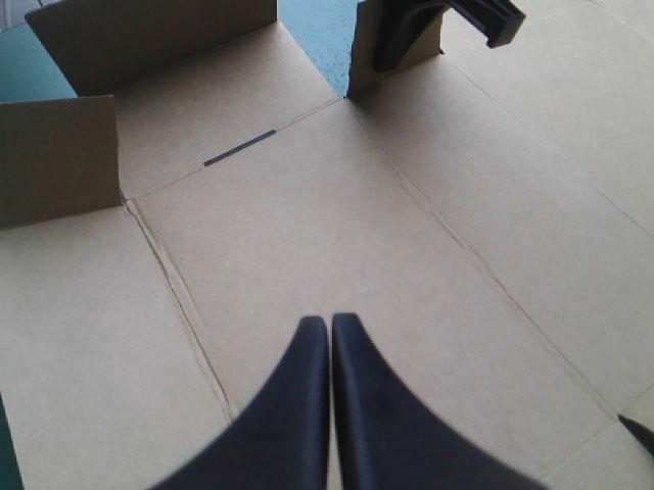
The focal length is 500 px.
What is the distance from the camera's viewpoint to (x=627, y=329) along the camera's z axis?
0.999 feet

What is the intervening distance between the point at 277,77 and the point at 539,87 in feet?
0.77

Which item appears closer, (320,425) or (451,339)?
(320,425)

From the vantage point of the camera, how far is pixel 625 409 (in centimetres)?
27.9

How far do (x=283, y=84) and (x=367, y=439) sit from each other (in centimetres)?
43.6

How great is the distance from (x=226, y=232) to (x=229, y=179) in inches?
2.04

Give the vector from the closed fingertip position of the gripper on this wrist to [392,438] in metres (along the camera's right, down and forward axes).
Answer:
(0.008, -0.002, -0.051)

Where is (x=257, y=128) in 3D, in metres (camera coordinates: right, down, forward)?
(-0.057, -0.079, 0.437)

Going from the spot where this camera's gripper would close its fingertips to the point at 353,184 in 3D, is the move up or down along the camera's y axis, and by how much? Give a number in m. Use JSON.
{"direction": "up", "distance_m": 0.059}

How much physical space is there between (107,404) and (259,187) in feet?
0.59

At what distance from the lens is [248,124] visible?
442 millimetres

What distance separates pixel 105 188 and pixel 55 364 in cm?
13.4

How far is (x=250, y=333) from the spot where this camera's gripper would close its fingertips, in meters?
0.22

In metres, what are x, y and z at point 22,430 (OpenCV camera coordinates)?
(-0.177, 0.124, 0.301)

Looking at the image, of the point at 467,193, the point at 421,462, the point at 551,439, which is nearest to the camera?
the point at 421,462

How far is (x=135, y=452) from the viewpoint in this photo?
29.1cm

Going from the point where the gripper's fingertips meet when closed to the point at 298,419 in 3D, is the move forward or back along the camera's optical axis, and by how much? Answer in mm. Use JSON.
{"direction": "back", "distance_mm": 45}

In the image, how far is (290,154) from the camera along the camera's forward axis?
415 mm

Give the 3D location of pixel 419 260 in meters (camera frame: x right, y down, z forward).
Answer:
(0.066, 0.028, 0.348)

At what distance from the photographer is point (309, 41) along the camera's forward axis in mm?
512

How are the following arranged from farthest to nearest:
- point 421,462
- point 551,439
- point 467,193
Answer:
point 467,193 > point 551,439 > point 421,462

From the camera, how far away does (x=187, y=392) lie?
0.31 meters

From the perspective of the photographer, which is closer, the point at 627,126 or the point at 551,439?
the point at 551,439

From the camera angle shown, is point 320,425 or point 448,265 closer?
point 320,425

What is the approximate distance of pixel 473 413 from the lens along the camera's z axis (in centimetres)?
29.0

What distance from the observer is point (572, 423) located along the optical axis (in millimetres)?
276

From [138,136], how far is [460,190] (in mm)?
277
